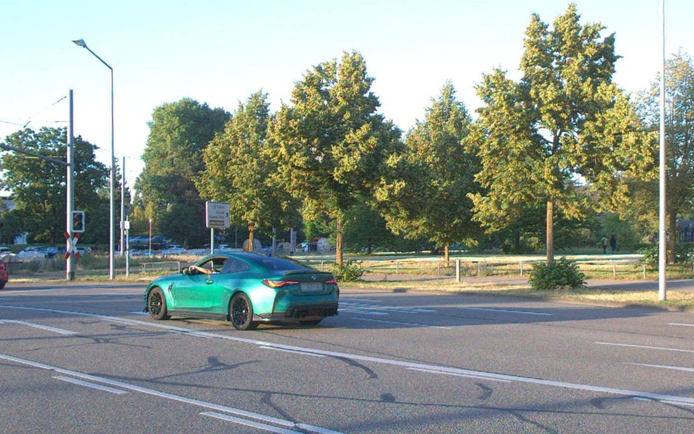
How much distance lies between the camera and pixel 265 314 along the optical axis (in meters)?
14.2

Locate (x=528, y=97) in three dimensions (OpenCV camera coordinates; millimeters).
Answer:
(6041, -3793, 25837)

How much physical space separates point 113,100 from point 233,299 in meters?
25.6

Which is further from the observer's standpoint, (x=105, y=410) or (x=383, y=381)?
(x=383, y=381)

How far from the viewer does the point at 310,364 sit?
10.1m

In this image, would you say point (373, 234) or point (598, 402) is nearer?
point (598, 402)

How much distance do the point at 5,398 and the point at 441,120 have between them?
33290mm

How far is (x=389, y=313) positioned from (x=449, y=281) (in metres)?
14.1

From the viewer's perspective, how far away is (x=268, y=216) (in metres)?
46.1

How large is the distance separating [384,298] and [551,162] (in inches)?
276

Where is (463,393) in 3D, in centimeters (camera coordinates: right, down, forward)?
(123, 178, 816)

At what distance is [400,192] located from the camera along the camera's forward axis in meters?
31.9

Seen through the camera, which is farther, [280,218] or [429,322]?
[280,218]

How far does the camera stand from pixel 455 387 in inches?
337

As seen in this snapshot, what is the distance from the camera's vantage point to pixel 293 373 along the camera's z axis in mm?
9524

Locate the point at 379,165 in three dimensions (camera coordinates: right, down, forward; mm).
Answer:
(1362, -2063, 32758)

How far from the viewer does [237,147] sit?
44.5 meters

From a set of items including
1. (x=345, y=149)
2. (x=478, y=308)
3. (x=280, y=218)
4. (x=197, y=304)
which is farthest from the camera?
(x=280, y=218)

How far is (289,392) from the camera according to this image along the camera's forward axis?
8.34 meters

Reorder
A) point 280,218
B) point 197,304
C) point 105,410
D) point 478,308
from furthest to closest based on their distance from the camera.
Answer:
point 280,218 → point 478,308 → point 197,304 → point 105,410

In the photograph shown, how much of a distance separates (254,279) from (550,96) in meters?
13.6

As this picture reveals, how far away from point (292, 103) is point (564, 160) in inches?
527

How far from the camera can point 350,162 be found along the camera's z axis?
31.2 metres
